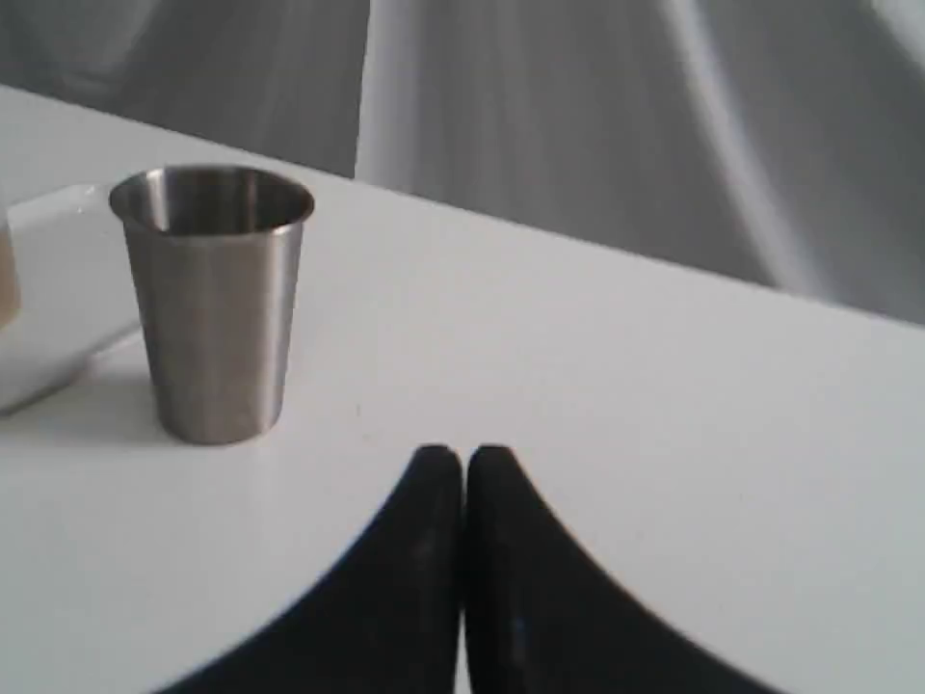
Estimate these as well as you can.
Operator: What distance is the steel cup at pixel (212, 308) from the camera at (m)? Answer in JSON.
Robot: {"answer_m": 0.378}
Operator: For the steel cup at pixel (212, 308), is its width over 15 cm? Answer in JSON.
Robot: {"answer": false}
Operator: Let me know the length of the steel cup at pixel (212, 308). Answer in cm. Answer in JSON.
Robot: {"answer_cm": 13.7}
